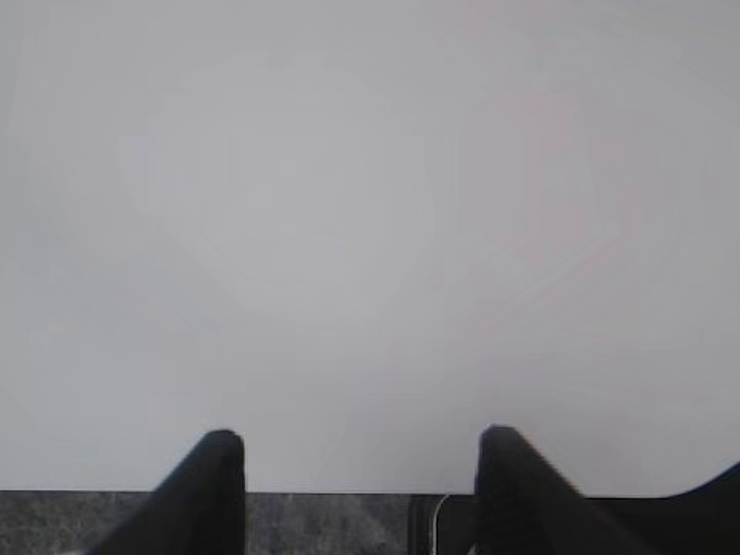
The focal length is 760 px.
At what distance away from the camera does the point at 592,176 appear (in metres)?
0.327

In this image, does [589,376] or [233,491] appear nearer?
[233,491]

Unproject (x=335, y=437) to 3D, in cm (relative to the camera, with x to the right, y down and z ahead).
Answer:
(-1.5, 6.8, 32.4)

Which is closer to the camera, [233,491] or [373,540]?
[233,491]

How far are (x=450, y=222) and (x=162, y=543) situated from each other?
0.257m

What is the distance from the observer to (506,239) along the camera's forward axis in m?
0.327

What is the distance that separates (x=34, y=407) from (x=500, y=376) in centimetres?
20.3

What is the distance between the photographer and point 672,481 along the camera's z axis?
0.320 m

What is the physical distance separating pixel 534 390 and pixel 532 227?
6.9 centimetres

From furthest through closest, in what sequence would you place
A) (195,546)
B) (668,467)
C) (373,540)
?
1. (373,540)
2. (668,467)
3. (195,546)

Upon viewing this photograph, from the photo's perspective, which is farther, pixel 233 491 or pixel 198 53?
pixel 198 53

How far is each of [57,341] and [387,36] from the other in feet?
0.646

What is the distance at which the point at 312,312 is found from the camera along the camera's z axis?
0.328m

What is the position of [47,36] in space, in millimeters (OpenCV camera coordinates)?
(-144, -108, 338)

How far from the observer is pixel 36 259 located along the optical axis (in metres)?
0.333

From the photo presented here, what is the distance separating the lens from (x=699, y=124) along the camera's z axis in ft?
1.073

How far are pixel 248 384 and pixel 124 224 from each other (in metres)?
0.090

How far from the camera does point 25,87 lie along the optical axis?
0.337m

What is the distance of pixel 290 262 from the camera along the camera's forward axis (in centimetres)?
32.9

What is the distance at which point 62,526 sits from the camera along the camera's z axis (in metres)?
1.109

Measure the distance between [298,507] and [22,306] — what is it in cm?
83.9

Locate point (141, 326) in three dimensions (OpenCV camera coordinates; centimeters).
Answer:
(-10.0, 2.1, 33.0)

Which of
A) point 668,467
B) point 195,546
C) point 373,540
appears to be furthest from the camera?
point 373,540
